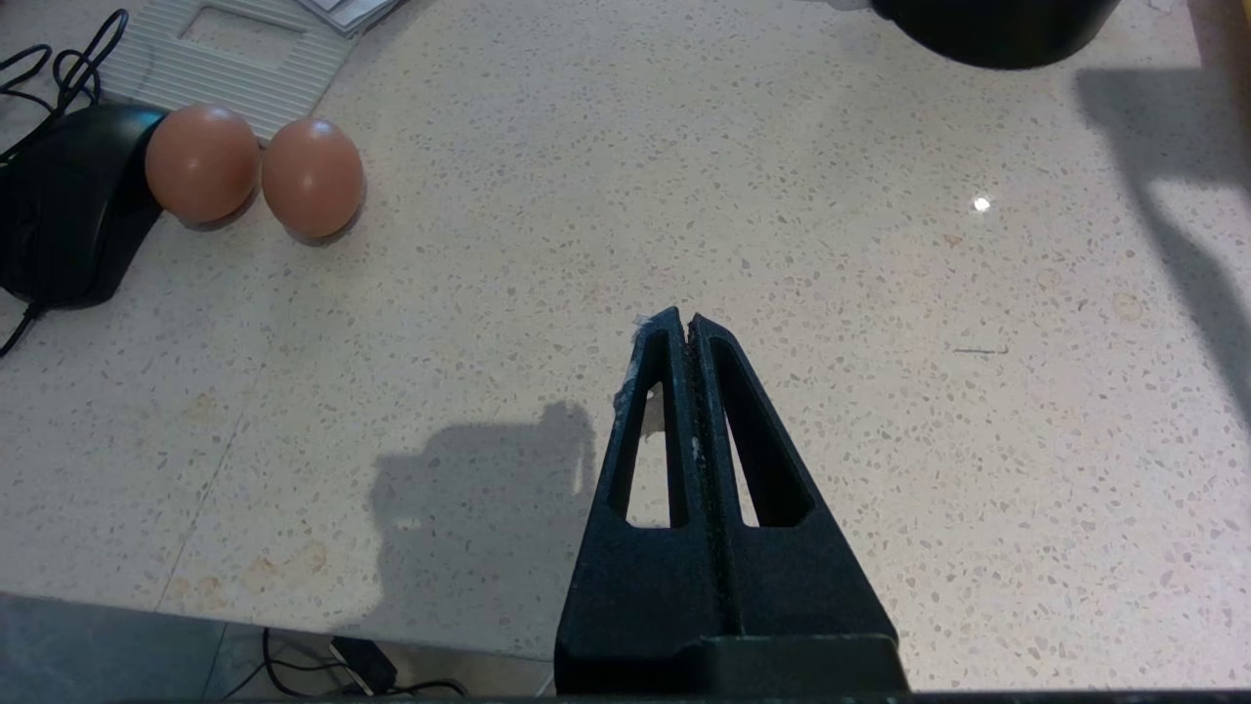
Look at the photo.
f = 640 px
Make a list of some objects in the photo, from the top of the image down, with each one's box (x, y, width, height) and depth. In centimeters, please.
white ridged plastic panel: [101, 0, 256, 141]; 35.5 cm
brown egg: [145, 105, 116, 119]; 29.7 cm
black computer mouse: [0, 105, 165, 209]; 29.8 cm
brown egg: [262, 118, 103, 121]; 29.3 cm

